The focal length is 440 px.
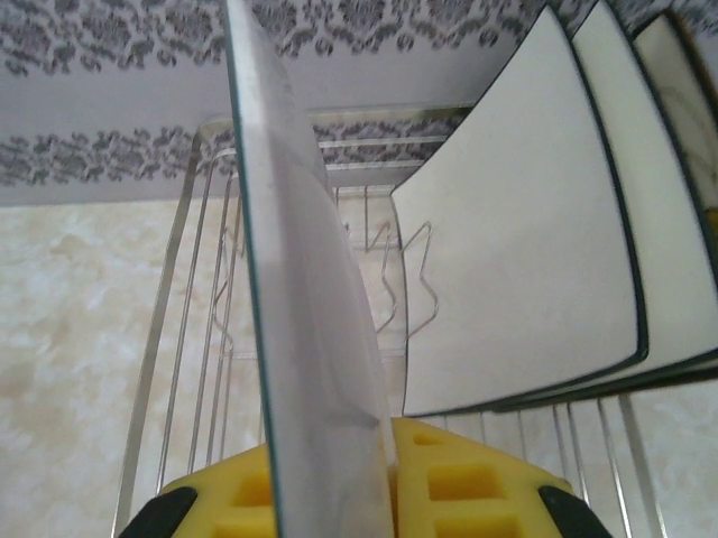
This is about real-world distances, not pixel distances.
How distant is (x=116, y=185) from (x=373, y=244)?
282 millimetres

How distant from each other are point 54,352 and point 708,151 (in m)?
0.536

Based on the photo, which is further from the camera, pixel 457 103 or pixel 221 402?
pixel 221 402

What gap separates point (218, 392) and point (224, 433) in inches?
1.43

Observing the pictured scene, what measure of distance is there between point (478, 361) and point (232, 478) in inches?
9.36

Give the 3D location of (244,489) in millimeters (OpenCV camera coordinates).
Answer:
(-18, 34, 70)

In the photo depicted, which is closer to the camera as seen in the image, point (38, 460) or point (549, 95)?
point (549, 95)

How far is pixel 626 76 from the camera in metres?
0.230

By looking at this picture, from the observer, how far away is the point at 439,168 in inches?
14.54

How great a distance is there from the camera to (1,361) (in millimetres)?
427

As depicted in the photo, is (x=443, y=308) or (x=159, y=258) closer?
(x=443, y=308)

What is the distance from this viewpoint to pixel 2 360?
42.8 cm

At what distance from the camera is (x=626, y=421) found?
364mm

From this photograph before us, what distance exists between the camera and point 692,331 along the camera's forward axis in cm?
17.5

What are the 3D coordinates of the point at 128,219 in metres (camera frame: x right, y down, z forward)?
(-0.254, -0.060, 0.484)

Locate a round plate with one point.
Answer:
(303, 336)

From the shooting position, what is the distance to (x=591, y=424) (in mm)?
366

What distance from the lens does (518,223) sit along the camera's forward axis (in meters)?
0.265
